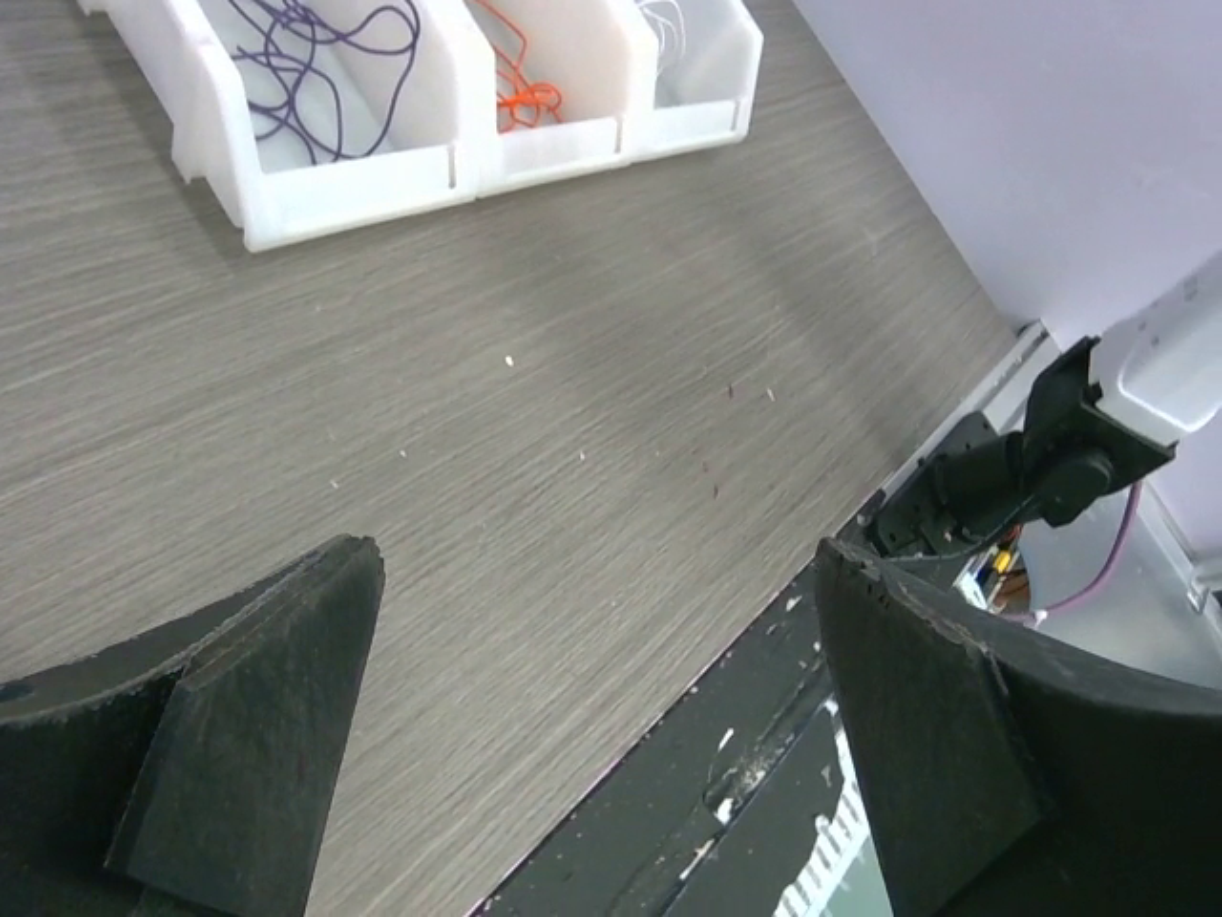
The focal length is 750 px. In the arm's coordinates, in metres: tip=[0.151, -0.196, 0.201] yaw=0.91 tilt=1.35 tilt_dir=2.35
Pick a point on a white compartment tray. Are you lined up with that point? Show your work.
White compartment tray: at (634, 109)
Spot straight below the gripper: (358, 685)
Gap right in the picture ≈ 0.100 m
Gap up in the picture ≈ 0.323 m
Picture right, in the arm's axes = (cos(yaw), sin(yaw)) = (cos(0.91), sin(0.91)) = (0.614, 0.790)
Picture up, in the arm's axes = (-sin(yaw), cos(yaw)) = (-0.790, 0.614)
Move = gap right × picture right + gap up × picture up = 0.100 × (0.614, 0.790) + 0.323 × (-0.790, 0.614) = (-0.194, 0.277) m
New position = tip + move = (0.151, -0.196) + (-0.194, 0.277) = (-0.043, 0.081) m
Distance to move = √((-0.194)² + 0.277²) = 0.338 m
Lined up (within 0.02 m)? 0.338 ≥ 0.02, so no
